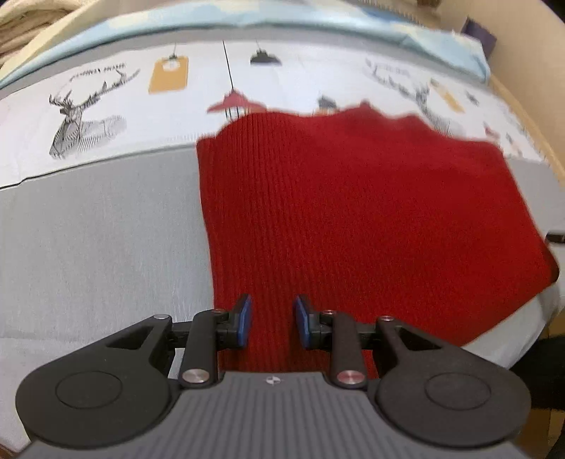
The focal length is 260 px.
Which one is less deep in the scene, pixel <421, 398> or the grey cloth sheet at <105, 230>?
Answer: pixel <421, 398>
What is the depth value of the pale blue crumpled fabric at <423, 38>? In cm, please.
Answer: 63.3 centimeters
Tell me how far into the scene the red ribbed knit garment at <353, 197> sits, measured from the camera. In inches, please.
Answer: 9.0 inches
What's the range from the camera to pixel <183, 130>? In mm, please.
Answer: 286 millimeters
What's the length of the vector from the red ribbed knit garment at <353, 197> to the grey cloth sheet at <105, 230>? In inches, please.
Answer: 9.3 inches
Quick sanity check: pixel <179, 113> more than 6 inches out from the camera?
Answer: yes
